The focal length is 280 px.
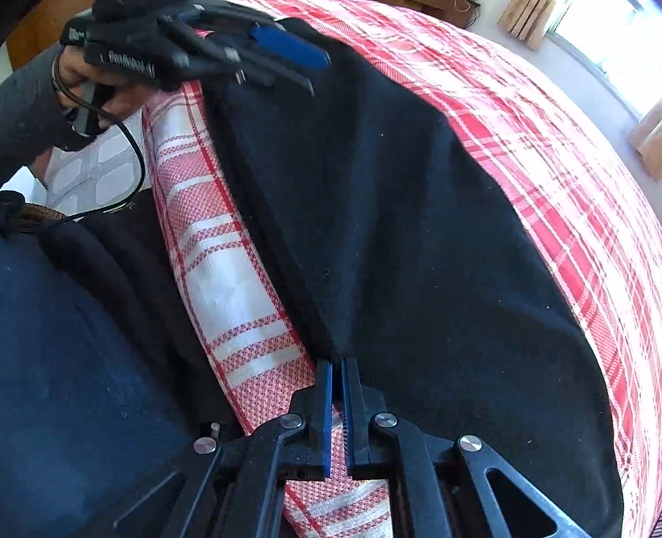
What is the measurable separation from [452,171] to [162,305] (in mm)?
190

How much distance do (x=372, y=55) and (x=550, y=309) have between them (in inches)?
12.74

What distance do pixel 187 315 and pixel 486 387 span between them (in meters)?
0.155

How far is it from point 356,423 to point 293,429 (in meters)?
0.018

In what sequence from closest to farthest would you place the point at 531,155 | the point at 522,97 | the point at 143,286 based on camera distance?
the point at 143,286 → the point at 531,155 → the point at 522,97

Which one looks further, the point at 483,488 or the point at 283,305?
the point at 283,305

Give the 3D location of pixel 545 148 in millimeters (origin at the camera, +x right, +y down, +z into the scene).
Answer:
(277, -164, 253)

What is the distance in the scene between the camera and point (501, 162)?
203 millimetres

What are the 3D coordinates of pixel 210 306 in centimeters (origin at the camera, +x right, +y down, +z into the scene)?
(-5.9, 1.8, 12.6)

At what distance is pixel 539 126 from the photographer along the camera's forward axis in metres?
0.288

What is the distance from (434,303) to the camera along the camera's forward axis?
12.3cm

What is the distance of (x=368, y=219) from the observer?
137mm

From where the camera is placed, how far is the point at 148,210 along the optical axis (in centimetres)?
16.1

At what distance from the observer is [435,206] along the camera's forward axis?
0.468 ft

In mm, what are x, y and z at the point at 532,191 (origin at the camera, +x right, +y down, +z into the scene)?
(183, -75, 196)

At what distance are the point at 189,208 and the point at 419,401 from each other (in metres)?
0.160

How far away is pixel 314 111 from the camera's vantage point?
170 millimetres

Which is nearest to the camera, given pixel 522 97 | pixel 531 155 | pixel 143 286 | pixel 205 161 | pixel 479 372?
pixel 479 372

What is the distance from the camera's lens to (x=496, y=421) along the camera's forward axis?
0.100 metres

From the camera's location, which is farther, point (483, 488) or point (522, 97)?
point (522, 97)

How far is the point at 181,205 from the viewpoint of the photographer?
148 mm

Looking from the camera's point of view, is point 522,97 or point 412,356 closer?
point 412,356

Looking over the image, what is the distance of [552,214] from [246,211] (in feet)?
0.829
